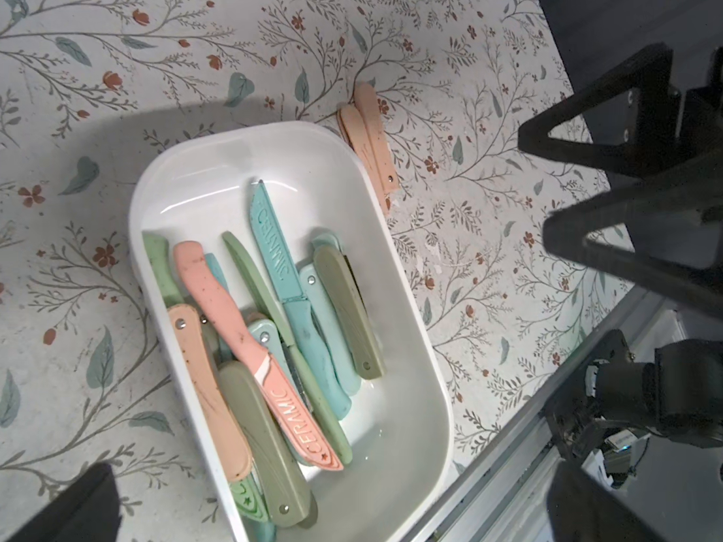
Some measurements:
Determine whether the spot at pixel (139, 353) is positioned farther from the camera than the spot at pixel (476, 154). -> no
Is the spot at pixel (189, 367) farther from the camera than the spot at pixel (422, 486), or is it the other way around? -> It's the spot at pixel (422, 486).
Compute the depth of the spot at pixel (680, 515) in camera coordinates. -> The spot at pixel (680, 515) sits about 25 in away.
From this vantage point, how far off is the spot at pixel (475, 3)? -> It's about 22 in away.
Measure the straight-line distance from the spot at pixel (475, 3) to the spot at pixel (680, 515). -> I'd say 27 in.
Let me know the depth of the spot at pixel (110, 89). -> The spot at pixel (110, 89) sits about 11 in away.
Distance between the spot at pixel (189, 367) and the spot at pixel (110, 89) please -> Straight line: 7 in.
